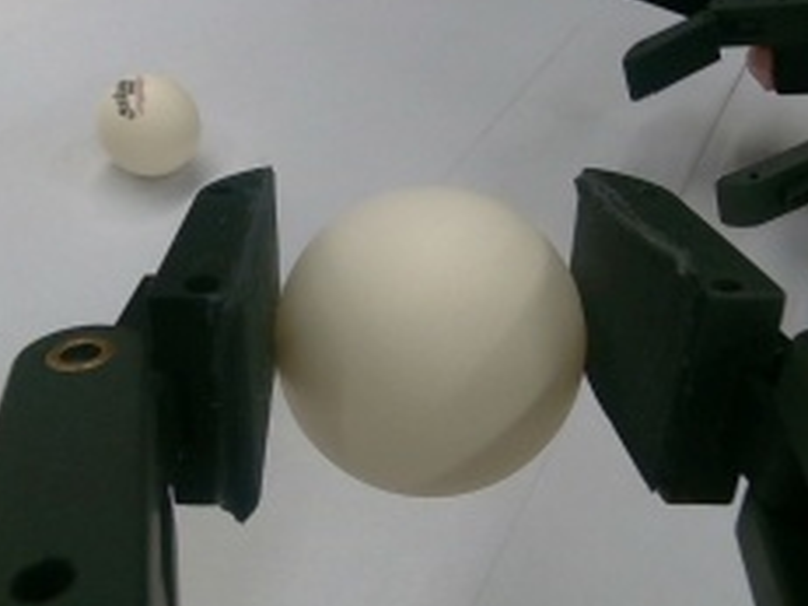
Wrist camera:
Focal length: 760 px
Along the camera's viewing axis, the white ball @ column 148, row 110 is 0.284 m out.
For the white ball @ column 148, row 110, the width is 0.036 m.
